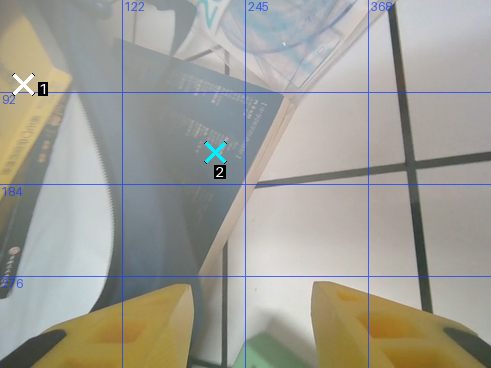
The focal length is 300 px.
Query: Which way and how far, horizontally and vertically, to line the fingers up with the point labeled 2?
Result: left: 0.8 inches, up: 0.4 inches
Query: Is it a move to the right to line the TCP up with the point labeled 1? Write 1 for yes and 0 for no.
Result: 0
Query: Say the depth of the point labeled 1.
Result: around 8.0 inches
